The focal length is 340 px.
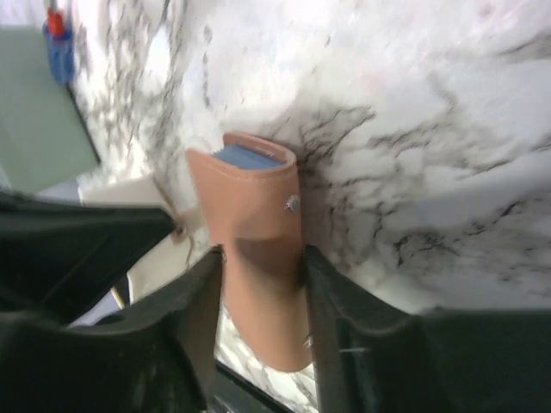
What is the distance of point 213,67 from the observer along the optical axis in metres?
0.173

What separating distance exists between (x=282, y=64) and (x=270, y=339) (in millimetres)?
123

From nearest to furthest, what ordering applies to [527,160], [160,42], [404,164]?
[527,160] < [404,164] < [160,42]

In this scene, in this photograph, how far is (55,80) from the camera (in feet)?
1.404

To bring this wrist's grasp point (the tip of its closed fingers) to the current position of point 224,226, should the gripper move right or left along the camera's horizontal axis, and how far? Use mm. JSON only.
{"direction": "left", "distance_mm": 19}

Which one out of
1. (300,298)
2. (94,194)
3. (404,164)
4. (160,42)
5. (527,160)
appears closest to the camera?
(527,160)

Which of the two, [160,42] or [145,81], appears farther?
[145,81]

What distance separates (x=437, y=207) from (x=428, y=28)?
5.3 cm

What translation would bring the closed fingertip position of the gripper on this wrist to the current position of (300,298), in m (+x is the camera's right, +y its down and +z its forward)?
(0.016, 0.021, 0.002)

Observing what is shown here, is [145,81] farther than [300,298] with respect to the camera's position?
Yes

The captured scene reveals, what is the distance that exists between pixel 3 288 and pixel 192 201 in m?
0.133

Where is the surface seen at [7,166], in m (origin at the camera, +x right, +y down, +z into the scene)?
(-0.322, -0.051, 0.397)

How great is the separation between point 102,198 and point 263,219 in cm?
21.2

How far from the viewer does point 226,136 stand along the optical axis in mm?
182

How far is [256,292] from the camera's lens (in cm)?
15.4

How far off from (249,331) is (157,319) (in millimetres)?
111

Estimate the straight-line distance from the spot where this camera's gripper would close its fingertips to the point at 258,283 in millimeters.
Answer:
14

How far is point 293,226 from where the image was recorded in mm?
133

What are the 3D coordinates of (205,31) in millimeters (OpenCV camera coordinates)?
(-36, -88, 167)

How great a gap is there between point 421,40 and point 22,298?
21.1cm

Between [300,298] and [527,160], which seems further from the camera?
[300,298]

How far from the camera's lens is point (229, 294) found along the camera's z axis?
18.5 cm

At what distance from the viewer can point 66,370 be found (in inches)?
1.66

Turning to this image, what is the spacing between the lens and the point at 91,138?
466 mm

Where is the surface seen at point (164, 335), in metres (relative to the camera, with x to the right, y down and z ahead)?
(-0.023, 0.025, 0.066)

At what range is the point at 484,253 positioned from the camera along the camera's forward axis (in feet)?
0.338

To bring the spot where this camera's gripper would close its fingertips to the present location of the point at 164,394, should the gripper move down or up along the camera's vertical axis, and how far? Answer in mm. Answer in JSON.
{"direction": "down", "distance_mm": 19}
